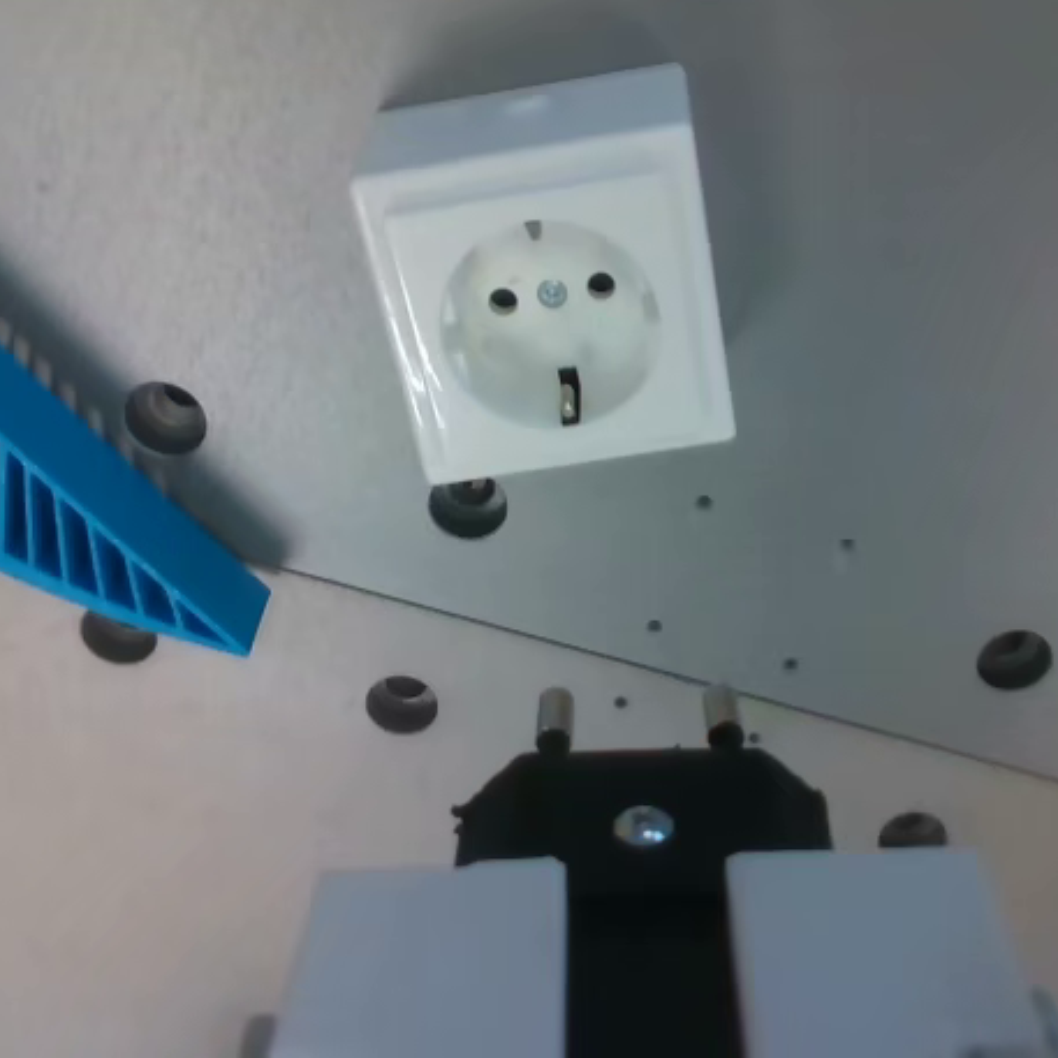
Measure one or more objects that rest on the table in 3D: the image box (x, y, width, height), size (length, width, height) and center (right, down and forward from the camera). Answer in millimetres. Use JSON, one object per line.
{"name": "white power socket", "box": [352, 65, 382, 419], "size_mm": [61, 59, 51], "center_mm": [5, -51, 272]}

